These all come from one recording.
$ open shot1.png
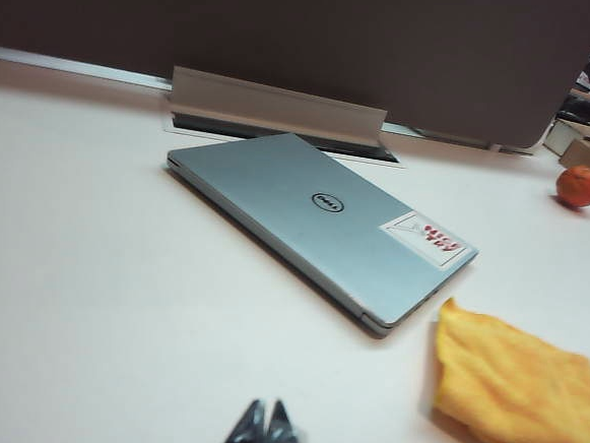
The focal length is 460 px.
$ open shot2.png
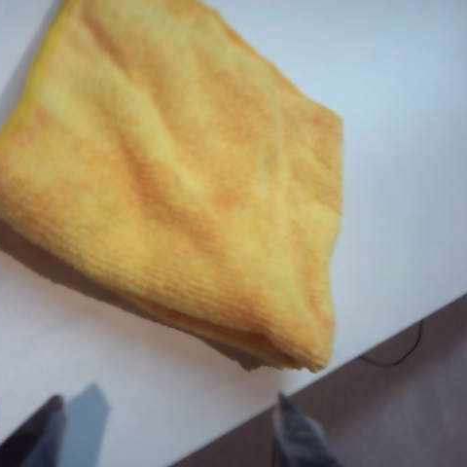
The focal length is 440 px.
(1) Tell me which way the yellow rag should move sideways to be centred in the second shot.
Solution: Right
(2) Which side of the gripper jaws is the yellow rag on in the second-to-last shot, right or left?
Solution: Right
